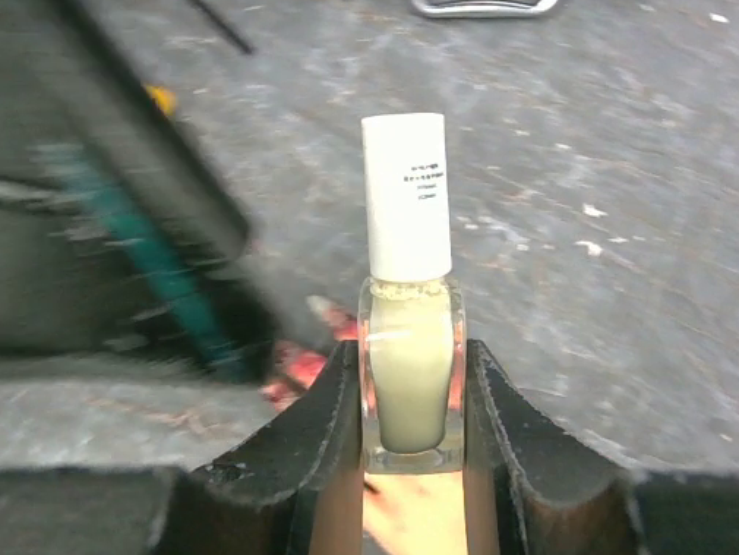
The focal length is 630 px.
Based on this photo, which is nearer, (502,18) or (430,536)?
(430,536)

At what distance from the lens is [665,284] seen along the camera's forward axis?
0.348 meters

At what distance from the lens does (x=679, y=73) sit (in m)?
0.411

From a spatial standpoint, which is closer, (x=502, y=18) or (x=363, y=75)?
(x=363, y=75)

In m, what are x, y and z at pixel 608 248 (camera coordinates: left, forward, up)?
(-0.138, 0.354, 0.017)

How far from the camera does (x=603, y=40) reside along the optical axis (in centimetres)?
41.7

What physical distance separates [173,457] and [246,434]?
3.4cm

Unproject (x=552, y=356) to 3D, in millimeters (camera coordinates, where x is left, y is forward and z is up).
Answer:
(-97, 327, -42)

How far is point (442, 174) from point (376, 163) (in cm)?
1.2

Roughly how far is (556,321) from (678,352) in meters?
0.070

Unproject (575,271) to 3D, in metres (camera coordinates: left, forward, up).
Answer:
(-0.116, 0.347, 0.003)

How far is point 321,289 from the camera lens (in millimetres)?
333

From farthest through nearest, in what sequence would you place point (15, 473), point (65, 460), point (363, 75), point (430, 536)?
point (363, 75) > point (65, 460) > point (430, 536) > point (15, 473)

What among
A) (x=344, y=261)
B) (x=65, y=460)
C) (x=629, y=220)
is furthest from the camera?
(x=629, y=220)

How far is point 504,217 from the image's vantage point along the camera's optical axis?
35.7 cm

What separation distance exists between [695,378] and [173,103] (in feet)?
1.077

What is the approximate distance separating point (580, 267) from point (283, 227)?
0.545ft

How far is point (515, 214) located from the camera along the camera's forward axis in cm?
35.8

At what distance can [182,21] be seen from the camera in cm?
39.5

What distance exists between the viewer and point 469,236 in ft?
1.152

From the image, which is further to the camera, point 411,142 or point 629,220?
point 629,220

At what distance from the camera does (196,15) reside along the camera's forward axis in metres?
0.397

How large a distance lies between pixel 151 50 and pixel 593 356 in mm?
308
